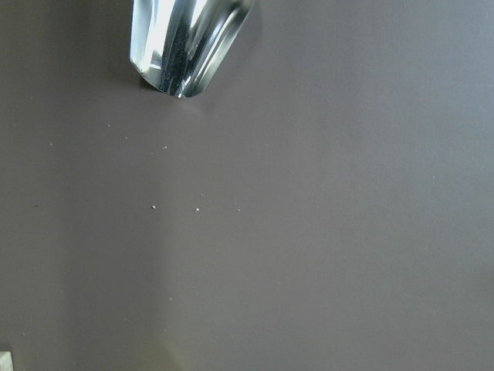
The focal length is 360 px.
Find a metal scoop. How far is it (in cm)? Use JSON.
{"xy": [186, 39], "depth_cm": 29.8}
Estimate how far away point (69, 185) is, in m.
0.324
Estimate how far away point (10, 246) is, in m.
0.326
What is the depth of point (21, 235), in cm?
32.5
